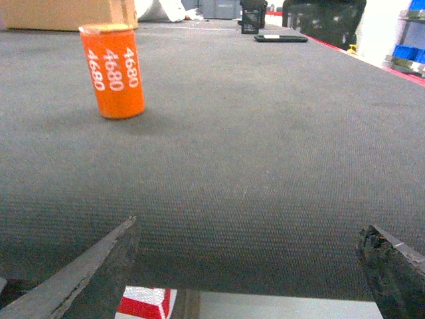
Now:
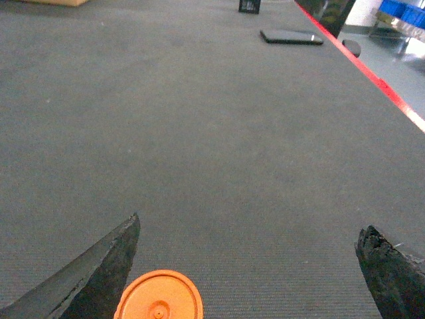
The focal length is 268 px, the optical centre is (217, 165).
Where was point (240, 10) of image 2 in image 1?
[242, 33]
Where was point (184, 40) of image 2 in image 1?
[190, 41]
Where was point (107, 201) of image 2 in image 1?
hidden
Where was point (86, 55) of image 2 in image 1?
hidden
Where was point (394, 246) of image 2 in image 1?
on the gripper
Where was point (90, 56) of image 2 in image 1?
hidden
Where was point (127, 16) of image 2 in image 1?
[150, 35]
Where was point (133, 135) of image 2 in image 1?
hidden
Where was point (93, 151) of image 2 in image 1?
hidden
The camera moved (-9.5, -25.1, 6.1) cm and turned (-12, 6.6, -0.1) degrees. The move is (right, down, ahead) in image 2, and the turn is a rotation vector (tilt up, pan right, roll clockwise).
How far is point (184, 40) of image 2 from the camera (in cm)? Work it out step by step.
Match in image 1: (190, 41)
Lens distortion: small
Corrected for the turn = (190, 41) rotated by (12, -6.6, 0.1) degrees = (153, -39)
Shift in y = -39 - 40 = -79 px
Pixels from centre = -39 - 165 = -204 px
Depth = (focal length * move down - pixels from centre * move ahead) / shift = (268 * (-25.1) - (-204) * 6.1) / (-79) = (-6726.8 - (-1244.4)) / (-79) = -5482.4 / (-79) = 69.4 cm
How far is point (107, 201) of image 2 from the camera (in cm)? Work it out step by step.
Match in image 1: hidden, so can't triangulate
Estimated depth: about 28.4 cm
